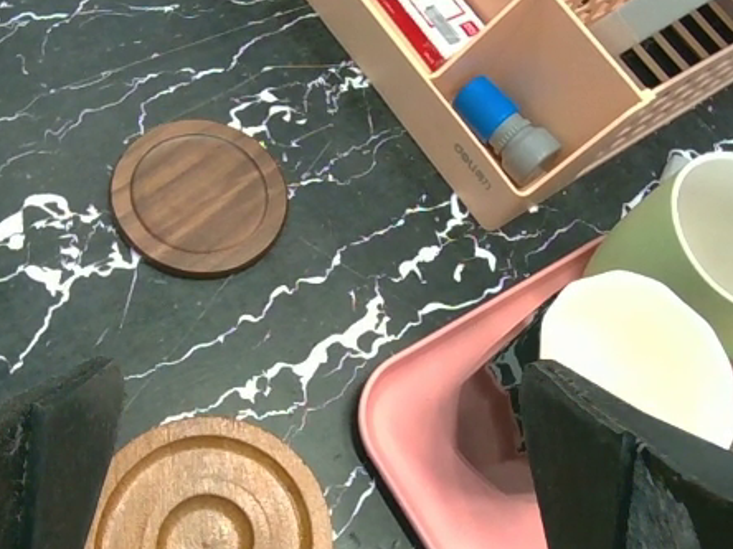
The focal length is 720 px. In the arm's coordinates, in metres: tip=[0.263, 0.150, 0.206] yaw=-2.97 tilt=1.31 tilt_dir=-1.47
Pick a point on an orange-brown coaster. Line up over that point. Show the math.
Orange-brown coaster: at (210, 544)
Going straight down, the gripper lands at: (236, 503)
Gap right in the image ≈ -0.010 m
Gap up in the image ≈ -0.017 m
Image right, in the arm's axes = (cos(yaw), sin(yaw)) = (cos(-2.97), sin(-2.97)) = (-0.985, -0.171)
Image up, in the arm's axes = (-sin(yaw), cos(yaw)) = (0.171, -0.985)
Move = gap right × image right + gap up × image up = -0.010 × (-0.985, -0.171) + (-0.017) × (0.171, -0.985) = (0.007, 0.018) m
Goal = tip + move = (0.263, 0.150) + (0.007, 0.018) = (0.270, 0.168) m
Length of the move = √(0.007² + 0.018²) = 0.019 m
Already lined up (within 0.02 m)? 0.019 < 0.02, so yes
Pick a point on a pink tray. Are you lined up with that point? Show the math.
Pink tray: at (438, 429)
Going straight down, the gripper lands at: (236, 503)
Gap right in the image ≈ 0.097 m
Gap up in the image ≈ 0.038 m
Image right, in the arm's axes = (cos(yaw), sin(yaw)) = (cos(-2.97), sin(-2.97)) = (-0.985, -0.171)
Image up, in the arm's axes = (-sin(yaw), cos(yaw)) = (0.171, -0.985)
Move = gap right × image right + gap up × image up = 0.097 × (-0.985, -0.171) + 0.038 × (0.171, -0.985) = (-0.089, -0.054) m
Goal = tip + move = (0.263, 0.150) + (-0.089, -0.054) = (0.174, 0.096) m
Length of the move = √((-0.089)² + (-0.054)²) = 0.104 m
Lined up (within 0.02 m)? 0.104 ≥ 0.02, so no
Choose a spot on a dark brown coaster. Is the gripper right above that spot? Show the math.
Dark brown coaster: at (195, 183)
Going straight down, the gripper lands at: (236, 503)
Gap right in the image ≈ -0.029 m
Gap up in the image ≈ 0.158 m
Image right, in the arm's axes = (cos(yaw), sin(yaw)) = (cos(-2.97), sin(-2.97)) = (-0.985, -0.171)
Image up, in the arm's axes = (-sin(yaw), cos(yaw)) = (0.171, -0.985)
Move = gap right × image right + gap up × image up = -0.029 × (-0.985, -0.171) + 0.158 × (0.171, -0.985) = (0.056, -0.151) m
Goal = tip + move = (0.263, 0.150) + (0.056, -0.151) = (0.319, -0.001) m
Length of the move = √(0.056² + (-0.151)²) = 0.161 m
Lined up (within 0.02 m)? 0.161 ≥ 0.02, so no
